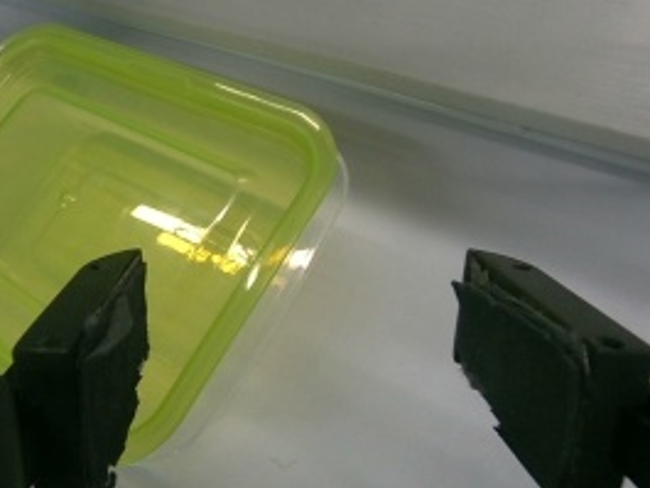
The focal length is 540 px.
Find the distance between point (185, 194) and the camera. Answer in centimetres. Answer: About 21.0 centimetres.
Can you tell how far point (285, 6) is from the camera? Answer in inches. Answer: About 8.9 inches.
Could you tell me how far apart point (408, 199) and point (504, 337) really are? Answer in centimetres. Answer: About 10.7 centimetres.
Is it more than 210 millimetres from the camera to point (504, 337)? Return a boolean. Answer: False
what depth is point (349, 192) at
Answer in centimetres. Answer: About 19.8 centimetres.
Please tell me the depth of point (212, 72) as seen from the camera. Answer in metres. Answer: About 0.237 metres.
